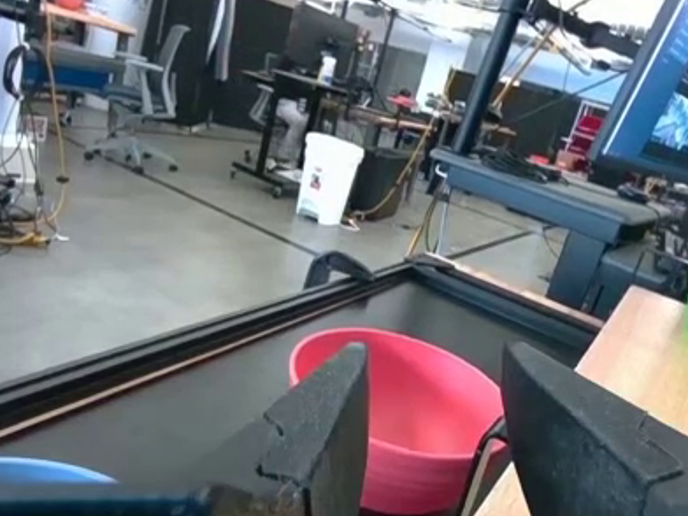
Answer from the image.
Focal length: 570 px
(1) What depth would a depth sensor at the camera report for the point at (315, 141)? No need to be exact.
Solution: 4.0 m.
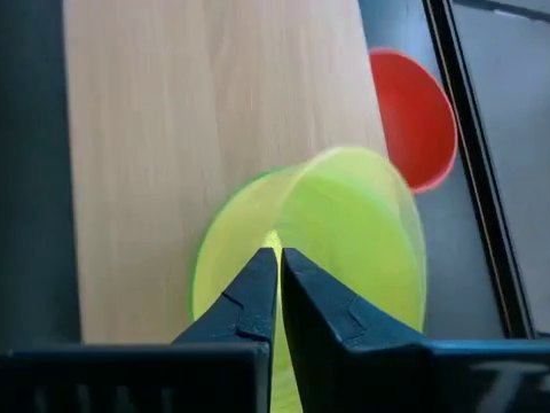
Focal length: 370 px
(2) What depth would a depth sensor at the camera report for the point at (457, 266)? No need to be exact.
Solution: 0.5 m.
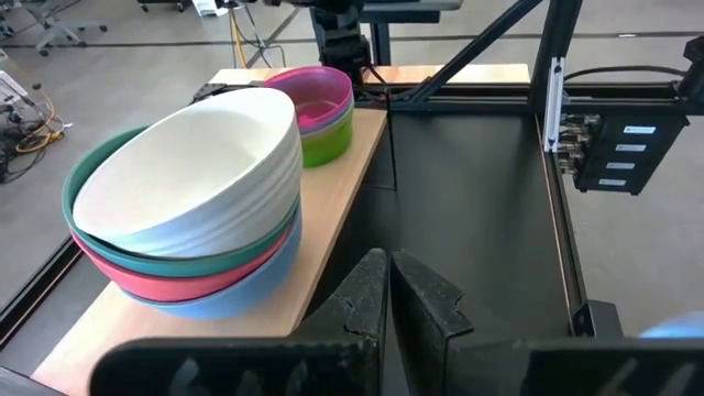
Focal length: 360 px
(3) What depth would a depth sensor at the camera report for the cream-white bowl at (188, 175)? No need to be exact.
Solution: 0.3 m.
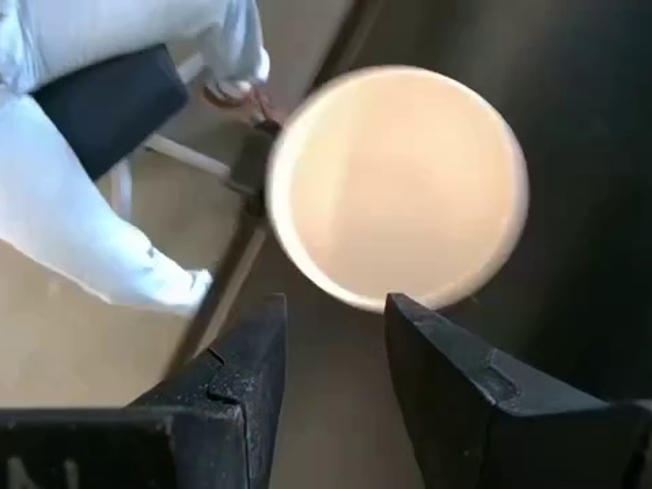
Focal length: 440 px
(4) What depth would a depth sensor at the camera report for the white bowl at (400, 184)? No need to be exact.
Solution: 0.3 m.
